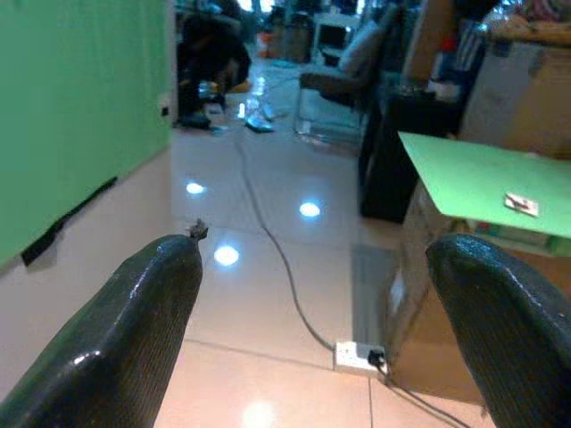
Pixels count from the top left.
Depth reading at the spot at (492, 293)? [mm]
Approx. 76 mm.
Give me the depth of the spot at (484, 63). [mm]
Approx. 1157 mm.
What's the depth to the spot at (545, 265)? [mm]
Approx. 657 mm.
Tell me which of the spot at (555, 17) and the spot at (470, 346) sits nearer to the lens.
The spot at (470, 346).
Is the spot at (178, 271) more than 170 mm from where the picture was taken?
Nope.
